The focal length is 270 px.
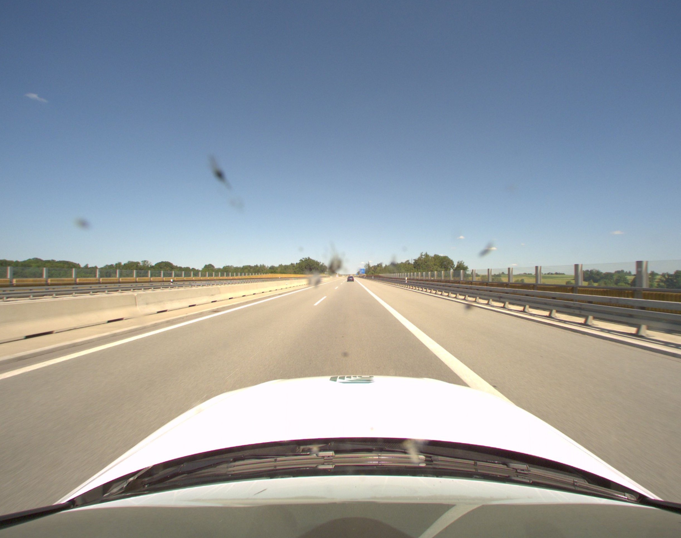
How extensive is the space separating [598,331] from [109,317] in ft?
44.2

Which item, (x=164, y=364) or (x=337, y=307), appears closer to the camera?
(x=164, y=364)

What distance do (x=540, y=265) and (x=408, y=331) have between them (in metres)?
7.80

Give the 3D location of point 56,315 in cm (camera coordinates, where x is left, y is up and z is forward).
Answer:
(722, -117, 706)

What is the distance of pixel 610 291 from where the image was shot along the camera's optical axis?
7822 mm

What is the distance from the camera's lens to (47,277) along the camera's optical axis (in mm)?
20396

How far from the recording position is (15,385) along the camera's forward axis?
4050mm

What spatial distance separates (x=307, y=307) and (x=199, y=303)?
5.21 metres

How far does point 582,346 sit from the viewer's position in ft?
17.6

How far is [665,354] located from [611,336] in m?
1.17

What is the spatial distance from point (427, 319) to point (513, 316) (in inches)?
125

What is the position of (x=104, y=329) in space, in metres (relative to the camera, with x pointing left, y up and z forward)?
(6.44, -1.62, 7.53)

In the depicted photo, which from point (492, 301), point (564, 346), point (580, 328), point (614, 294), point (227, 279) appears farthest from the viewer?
point (227, 279)

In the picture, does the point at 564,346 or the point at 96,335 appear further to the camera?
the point at 96,335

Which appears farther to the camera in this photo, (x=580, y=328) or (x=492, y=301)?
(x=492, y=301)

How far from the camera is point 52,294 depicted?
19.3 m

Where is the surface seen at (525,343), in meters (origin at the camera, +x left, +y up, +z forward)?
(-3.97, -1.58, 5.64)

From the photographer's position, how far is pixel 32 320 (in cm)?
652

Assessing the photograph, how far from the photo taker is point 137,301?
382 inches

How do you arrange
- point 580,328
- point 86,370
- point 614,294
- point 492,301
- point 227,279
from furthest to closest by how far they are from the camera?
point 227,279 > point 492,301 > point 614,294 > point 580,328 > point 86,370

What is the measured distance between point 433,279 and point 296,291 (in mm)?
13449

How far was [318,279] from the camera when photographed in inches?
2416

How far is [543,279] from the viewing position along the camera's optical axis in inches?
433
